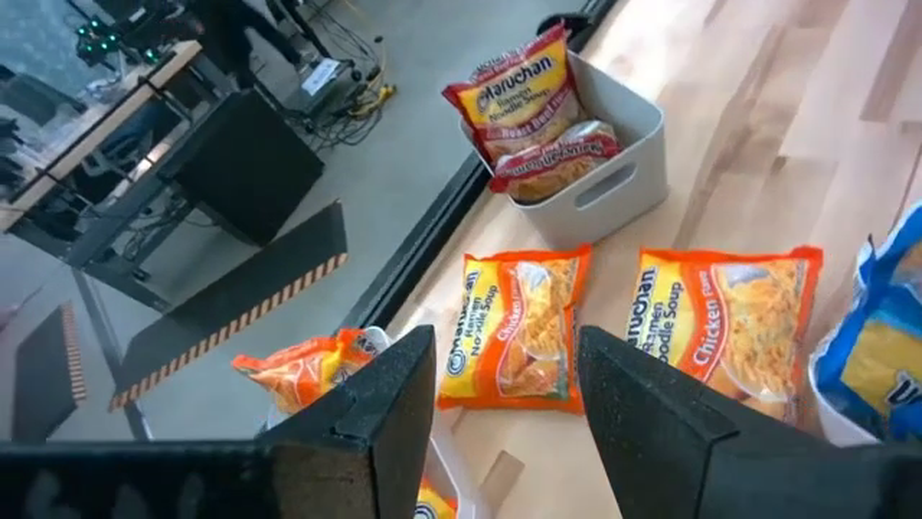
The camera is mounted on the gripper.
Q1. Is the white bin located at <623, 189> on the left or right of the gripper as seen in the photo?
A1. The lateral correction needed for the white bin located at <623, 189> is to the right.

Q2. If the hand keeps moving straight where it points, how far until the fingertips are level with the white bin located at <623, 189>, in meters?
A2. Moving straight along its axis, the tool tip reaches the level of the white bin located at <623, 189> after 0.286 m.

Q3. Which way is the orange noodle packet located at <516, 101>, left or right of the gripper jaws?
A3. In this image, the orange noodle packet located at <516, 101> sits on the gripper's right.

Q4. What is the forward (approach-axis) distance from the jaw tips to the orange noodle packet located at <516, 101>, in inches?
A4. Depth-wise, along the approach, the orange noodle packet located at <516, 101> lies in front of the fingers by 16.0 in.

